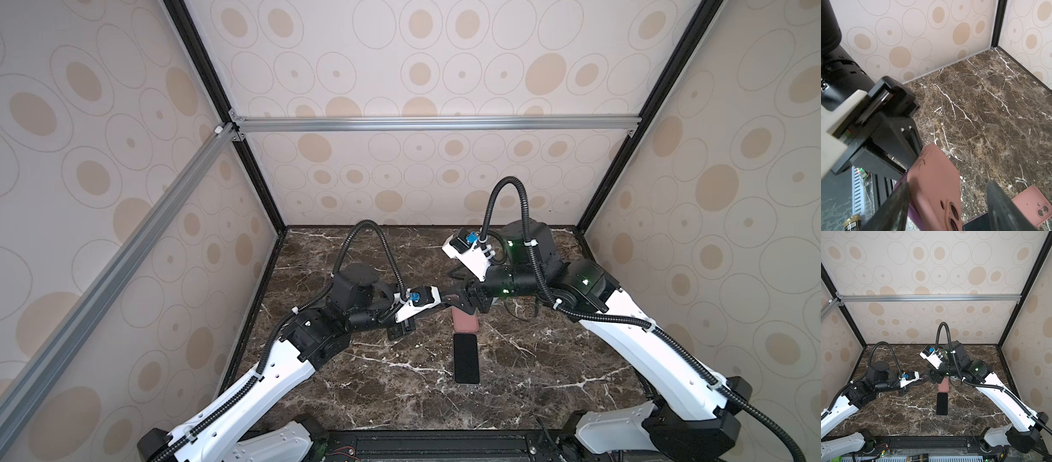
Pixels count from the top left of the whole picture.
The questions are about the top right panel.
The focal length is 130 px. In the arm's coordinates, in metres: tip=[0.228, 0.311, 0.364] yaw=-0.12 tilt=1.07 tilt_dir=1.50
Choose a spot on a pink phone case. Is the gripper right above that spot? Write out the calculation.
Pink phone case: at (933, 186)
Going straight down, the gripper lands at: (950, 193)
Error right in the picture ≈ -0.014 m
Error up in the picture ≈ 0.004 m
Picture right, in the arm's axes = (cos(yaw), sin(yaw)) = (cos(-0.12), sin(-0.12)) = (0.993, -0.120)
Picture up, in the arm's axes = (-sin(yaw), cos(yaw)) = (0.120, 0.993)
Move = error right * picture right + error up * picture up = -0.014 * (0.993, -0.120) + 0.004 * (0.120, 0.993) = (-0.013, 0.006) m
Target = tip + move = (0.228, 0.311) + (-0.013, 0.006) = (0.215, 0.317) m
Distance to move = sqrt((-0.013)^2 + 0.006^2) = 0.014 m
Lined up (within 0.02 m)? 0.014 < 0.02, so yes
